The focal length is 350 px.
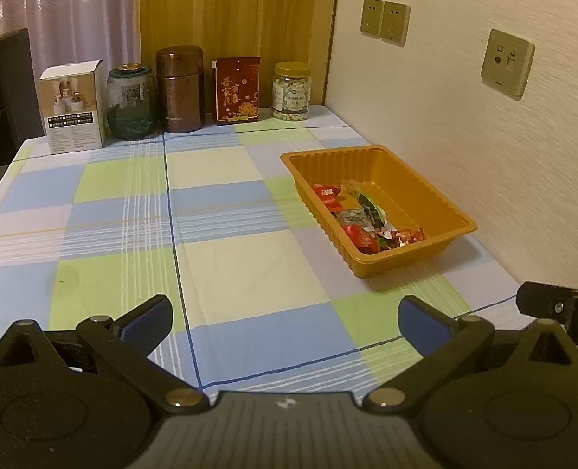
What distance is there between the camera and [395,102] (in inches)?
26.09

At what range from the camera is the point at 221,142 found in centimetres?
73.1

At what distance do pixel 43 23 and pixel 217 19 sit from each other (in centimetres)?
107.8

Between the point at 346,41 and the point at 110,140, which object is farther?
the point at 346,41

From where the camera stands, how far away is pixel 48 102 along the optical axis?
56.2 centimetres

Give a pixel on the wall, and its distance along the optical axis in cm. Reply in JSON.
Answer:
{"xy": [527, 153], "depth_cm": 40.2}

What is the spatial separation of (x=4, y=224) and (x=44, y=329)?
26.8 cm

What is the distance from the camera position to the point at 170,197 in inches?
22.10

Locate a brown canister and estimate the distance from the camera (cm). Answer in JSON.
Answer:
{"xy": [180, 90], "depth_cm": 69.7}

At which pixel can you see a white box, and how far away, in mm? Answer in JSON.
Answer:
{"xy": [73, 109], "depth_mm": 595}

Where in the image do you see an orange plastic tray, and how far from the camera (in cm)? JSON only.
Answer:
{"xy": [427, 199], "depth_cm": 52.3}

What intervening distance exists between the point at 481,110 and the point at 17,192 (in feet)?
2.780

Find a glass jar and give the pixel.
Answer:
[131,102]

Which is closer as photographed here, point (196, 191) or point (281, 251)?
point (281, 251)

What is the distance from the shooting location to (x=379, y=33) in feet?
2.123

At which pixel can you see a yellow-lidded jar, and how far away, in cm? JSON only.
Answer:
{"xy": [292, 91], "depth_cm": 79.2}

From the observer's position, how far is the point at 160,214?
52.5 centimetres

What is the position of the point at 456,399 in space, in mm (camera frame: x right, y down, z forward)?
(33, 33, 57)

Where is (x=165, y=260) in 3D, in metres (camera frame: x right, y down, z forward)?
(-0.166, 0.036, 0.448)

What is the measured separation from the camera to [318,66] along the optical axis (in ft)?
2.865

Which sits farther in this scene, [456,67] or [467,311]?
[456,67]

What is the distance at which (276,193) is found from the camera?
590 millimetres

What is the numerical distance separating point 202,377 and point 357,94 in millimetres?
721
